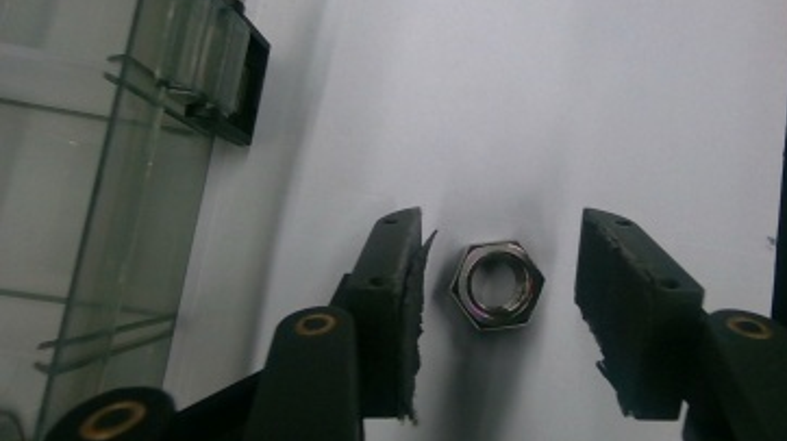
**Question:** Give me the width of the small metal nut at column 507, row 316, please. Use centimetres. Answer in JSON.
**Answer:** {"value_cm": 2.1}

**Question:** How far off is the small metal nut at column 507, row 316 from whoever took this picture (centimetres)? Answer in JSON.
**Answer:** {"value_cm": 10.9}

